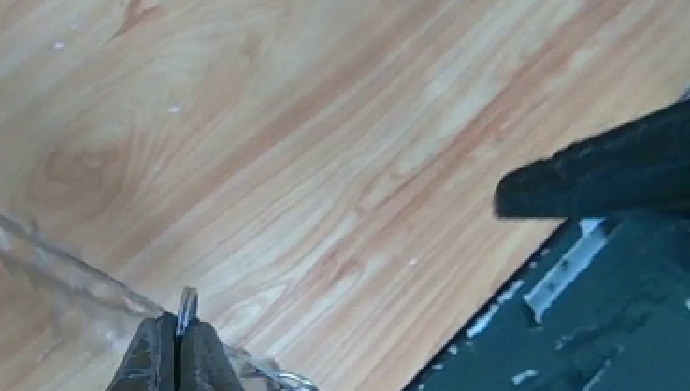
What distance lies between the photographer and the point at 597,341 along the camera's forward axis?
0.420m

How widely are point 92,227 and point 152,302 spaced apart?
0.039m

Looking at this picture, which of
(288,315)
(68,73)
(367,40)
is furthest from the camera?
(367,40)

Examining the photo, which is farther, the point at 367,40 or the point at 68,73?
the point at 367,40

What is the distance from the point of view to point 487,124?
1.341ft

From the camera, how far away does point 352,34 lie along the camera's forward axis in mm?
380

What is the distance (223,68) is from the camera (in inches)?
13.71

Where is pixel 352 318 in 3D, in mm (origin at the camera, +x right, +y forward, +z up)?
(2, 363, -55)

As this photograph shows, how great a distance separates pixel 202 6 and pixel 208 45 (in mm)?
17

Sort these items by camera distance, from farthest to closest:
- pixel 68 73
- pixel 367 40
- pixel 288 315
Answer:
1. pixel 367 40
2. pixel 288 315
3. pixel 68 73

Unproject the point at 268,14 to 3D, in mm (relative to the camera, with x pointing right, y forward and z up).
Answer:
(-35, 361, 80)

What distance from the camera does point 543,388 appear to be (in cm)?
40.3

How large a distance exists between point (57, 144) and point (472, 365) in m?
0.212

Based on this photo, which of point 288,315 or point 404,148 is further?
point 404,148

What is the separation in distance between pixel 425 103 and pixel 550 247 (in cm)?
9.5

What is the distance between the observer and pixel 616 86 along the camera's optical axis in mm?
449

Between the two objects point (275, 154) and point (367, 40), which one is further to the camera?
point (367, 40)

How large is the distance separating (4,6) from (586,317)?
0.305 m

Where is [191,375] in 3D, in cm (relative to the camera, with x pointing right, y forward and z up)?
(-2.2, 11.1, -2.5)

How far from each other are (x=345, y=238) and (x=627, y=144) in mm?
219

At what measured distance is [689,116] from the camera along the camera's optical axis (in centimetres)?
14.7

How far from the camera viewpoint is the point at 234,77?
0.350 m

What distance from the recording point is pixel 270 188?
352 mm
